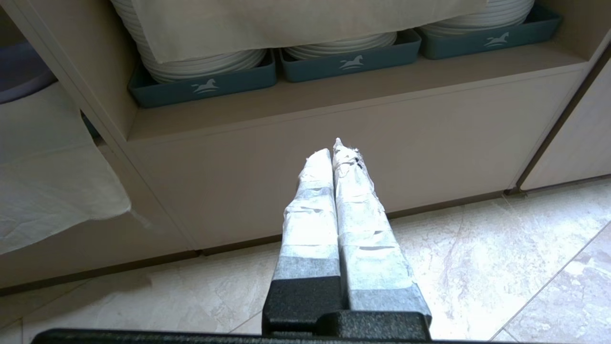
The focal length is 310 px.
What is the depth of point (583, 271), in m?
0.66
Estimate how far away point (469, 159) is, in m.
0.67
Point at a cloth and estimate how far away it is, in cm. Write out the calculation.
Pixel: (62, 190)
Endpoints: (22, 98), (65, 229)
Apparent size = √((65 - 22)² + (229 - 98)²) = 138 px
Actual size ≈ 22.3 cm
Depth = focal length · actual size / apparent size = 310 · 22.3 / 138 = 50.1 cm
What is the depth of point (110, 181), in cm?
52.1
